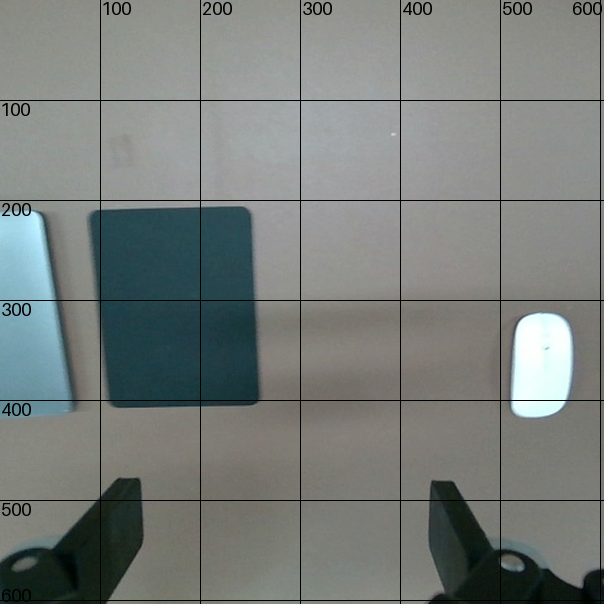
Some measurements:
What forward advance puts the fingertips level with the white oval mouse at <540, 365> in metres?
0.333 m.
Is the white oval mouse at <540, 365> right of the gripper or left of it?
Right.
